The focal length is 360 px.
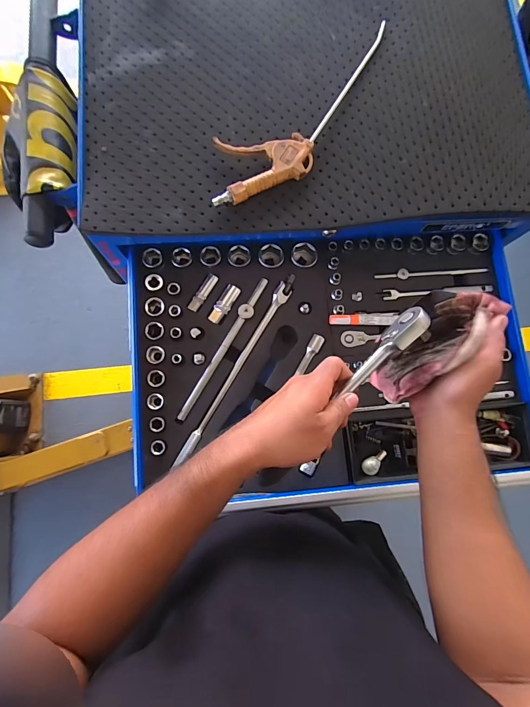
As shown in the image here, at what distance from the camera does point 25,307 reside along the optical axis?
143.9 centimetres

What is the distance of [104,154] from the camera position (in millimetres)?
495

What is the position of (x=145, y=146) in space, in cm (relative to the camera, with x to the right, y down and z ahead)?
(-16.9, -29.1, 50.2)

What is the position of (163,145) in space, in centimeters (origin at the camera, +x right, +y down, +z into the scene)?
(-14.4, -29.3, 50.4)

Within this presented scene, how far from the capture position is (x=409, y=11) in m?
0.57

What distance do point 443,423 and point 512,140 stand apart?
0.46 m

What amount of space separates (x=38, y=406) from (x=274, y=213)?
128.8 cm

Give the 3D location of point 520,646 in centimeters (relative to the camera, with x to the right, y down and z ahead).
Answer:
(20.8, 23.9, 28.7)

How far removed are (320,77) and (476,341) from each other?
0.47 meters

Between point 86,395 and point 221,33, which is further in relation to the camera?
point 86,395

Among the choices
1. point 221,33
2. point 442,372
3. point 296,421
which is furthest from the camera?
point 221,33

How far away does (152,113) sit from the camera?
51.4 centimetres

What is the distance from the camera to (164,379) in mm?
512

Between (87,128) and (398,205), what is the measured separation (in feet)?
1.47

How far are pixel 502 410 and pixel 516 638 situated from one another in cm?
36.2

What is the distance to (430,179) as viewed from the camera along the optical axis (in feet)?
1.62

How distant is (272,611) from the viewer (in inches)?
10.37

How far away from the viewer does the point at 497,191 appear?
493 mm

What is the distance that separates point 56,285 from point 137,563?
4.745 feet

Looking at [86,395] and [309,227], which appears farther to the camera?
[86,395]

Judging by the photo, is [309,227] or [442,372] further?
[309,227]

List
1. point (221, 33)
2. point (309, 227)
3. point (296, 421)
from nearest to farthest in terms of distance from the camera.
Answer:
point (296, 421), point (309, 227), point (221, 33)

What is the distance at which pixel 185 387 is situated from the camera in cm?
51.8
